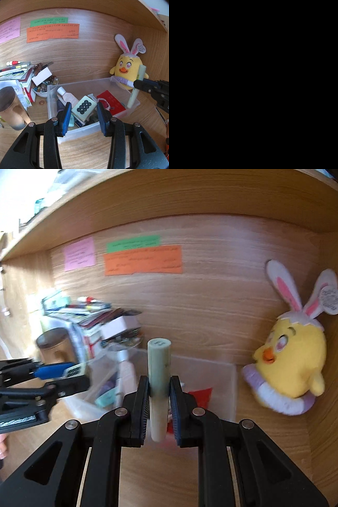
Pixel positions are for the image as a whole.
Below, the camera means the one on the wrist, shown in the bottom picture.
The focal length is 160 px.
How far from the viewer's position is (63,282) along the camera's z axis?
1.451 ft

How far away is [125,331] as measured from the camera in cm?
37.1

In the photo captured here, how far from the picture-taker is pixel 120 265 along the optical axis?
1.188 feet

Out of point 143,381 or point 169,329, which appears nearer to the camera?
point 143,381

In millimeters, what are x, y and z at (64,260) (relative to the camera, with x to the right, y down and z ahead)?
(-336, -257, 399)

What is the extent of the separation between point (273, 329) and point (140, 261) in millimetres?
320

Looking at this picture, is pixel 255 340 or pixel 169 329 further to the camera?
pixel 169 329

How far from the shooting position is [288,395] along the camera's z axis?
0.186 m

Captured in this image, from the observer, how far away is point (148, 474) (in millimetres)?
163

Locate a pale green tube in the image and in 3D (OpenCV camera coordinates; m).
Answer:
[159, 377], at (-0.006, 0.026, 0.106)

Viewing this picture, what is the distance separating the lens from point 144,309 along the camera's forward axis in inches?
15.72

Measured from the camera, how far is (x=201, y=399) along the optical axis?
0.846ft

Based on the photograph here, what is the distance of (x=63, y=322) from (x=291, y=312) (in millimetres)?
477

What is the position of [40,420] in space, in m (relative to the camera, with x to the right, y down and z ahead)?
(-0.097, 0.063, 0.081)

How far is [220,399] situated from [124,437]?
26.6 centimetres

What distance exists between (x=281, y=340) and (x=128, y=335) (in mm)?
337

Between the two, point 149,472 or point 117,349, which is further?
point 117,349

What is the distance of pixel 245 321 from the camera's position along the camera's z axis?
330 mm
